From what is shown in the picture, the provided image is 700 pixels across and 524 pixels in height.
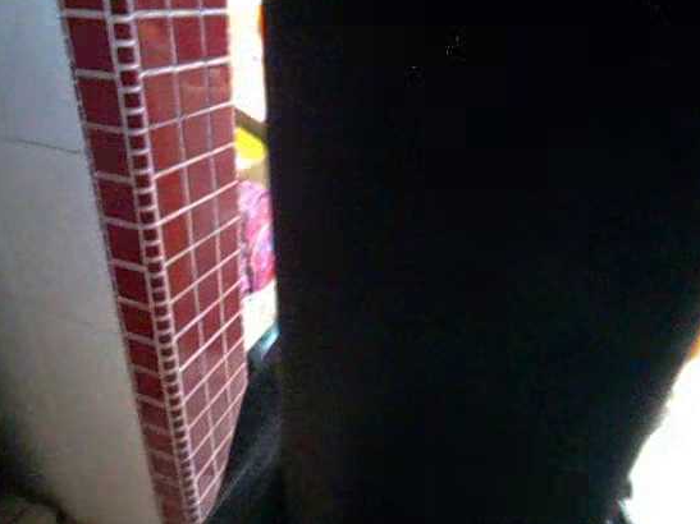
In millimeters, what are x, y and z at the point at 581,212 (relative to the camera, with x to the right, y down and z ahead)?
(20, -4, 45)

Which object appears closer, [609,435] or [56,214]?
[609,435]

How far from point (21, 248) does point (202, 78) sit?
1.088ft

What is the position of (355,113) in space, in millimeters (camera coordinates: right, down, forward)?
(0, -13, 44)

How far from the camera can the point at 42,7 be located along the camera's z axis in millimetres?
464

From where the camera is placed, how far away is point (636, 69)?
0.041 metres

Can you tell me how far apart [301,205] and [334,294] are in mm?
10

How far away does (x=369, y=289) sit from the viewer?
5.3 centimetres

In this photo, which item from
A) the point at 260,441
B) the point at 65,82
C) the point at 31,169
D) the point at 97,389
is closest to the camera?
the point at 260,441

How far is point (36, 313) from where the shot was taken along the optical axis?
0.705 meters

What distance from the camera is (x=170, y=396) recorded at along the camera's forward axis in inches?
25.55

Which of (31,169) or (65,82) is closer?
(65,82)

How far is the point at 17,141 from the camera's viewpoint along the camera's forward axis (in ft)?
1.843

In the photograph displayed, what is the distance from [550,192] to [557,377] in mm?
20

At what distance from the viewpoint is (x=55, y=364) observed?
0.745 m

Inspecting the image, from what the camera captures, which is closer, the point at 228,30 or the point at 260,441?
the point at 260,441

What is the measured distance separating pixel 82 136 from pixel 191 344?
0.278m

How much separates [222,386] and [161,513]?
0.232 metres

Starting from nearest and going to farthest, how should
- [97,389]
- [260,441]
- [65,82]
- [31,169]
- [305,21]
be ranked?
[305,21], [260,441], [65,82], [31,169], [97,389]

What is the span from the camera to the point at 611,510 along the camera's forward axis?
0.062 m

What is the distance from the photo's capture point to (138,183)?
0.508 m

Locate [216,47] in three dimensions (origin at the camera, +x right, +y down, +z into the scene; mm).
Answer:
(-146, -236, 559)

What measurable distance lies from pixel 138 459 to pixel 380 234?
832 mm
